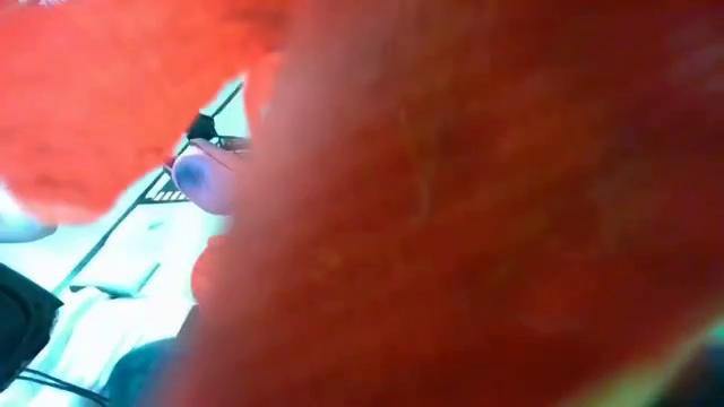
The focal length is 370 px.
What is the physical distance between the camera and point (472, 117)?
0.06 meters
